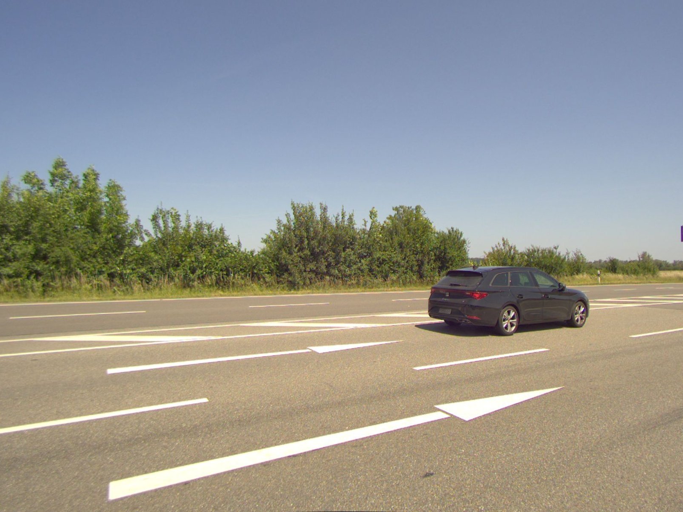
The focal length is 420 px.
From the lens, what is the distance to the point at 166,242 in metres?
20.9

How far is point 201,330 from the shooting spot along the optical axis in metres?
8.62

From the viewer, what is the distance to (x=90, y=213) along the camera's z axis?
749 inches

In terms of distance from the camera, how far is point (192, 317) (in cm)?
1055

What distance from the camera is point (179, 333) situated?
848 cm

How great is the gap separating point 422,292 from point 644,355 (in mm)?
3860

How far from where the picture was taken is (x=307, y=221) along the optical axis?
77.5 feet

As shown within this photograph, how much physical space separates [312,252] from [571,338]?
53.8 feet

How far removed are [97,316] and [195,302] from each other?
139 inches

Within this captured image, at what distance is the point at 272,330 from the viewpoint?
8.78 metres

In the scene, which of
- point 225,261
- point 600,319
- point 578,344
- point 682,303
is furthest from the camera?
point 225,261

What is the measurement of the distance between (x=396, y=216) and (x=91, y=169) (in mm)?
17296

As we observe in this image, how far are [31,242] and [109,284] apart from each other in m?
3.25

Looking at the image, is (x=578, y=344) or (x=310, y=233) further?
(x=310, y=233)

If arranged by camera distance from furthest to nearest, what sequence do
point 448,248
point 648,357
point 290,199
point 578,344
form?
point 448,248 → point 290,199 → point 578,344 → point 648,357

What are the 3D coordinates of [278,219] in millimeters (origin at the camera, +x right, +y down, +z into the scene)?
(-3687, -2024, 24816)

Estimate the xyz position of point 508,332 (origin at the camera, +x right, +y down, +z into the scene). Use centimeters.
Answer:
(358, 157, 889)

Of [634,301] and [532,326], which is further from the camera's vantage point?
[634,301]

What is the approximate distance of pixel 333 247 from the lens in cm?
2387

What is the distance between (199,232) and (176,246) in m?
1.81

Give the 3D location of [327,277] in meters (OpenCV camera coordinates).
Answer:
(-0.80, 1.16, 23.96)

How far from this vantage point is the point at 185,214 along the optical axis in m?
22.6

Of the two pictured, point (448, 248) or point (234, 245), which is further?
point (448, 248)
